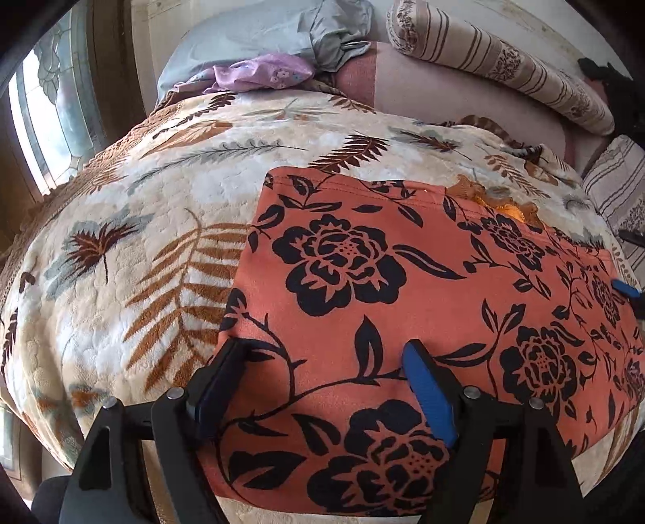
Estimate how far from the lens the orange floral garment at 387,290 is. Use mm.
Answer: 130 mm
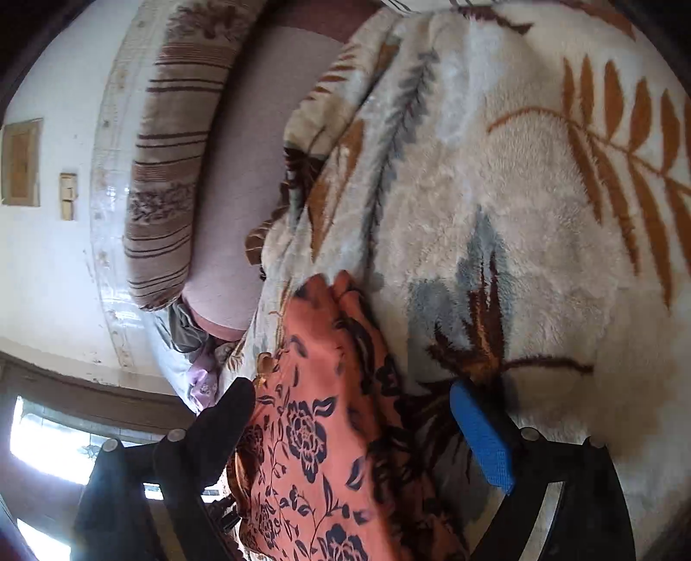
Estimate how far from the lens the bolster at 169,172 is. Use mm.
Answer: 283 mm
